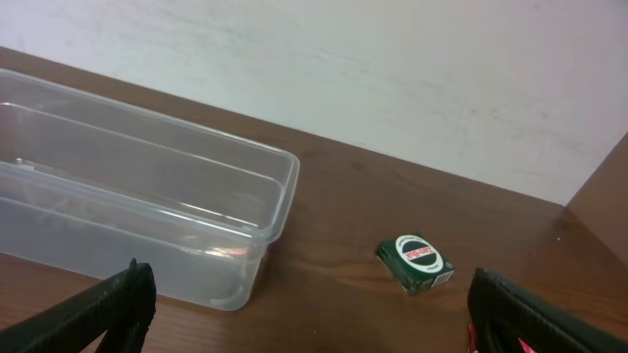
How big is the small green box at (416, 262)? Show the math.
Real size ≈ 6.3 cm
Edges: (396, 238), (435, 284)
Apparent size = √((435 - 396)² + (284 - 238)²) = 60 px
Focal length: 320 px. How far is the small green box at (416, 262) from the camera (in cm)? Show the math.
Distance = focal length · real size / apparent size = 320 · 6.3 / 60 = 33.6 cm
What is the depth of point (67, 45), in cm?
56.6
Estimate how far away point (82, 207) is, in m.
0.210
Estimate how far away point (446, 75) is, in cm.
54.5
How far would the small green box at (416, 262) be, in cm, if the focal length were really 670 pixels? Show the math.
Distance = focal length · real size / apparent size = 670 · 6.3 / 60 = 70.3 cm
